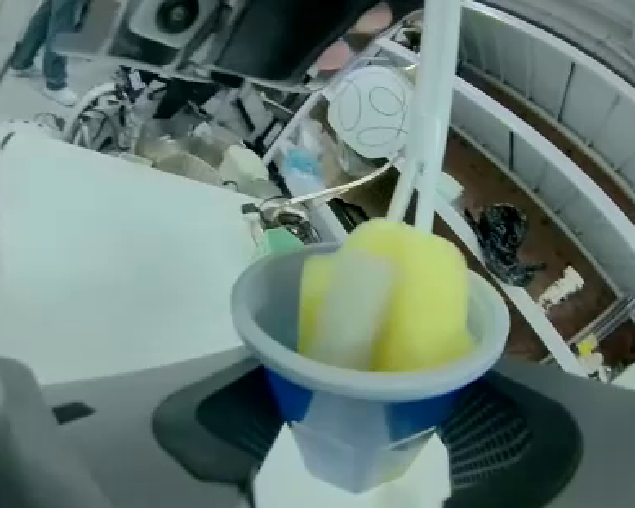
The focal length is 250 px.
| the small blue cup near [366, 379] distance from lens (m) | 0.05 |
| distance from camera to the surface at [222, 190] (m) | 0.50 |
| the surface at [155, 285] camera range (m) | 0.29 |
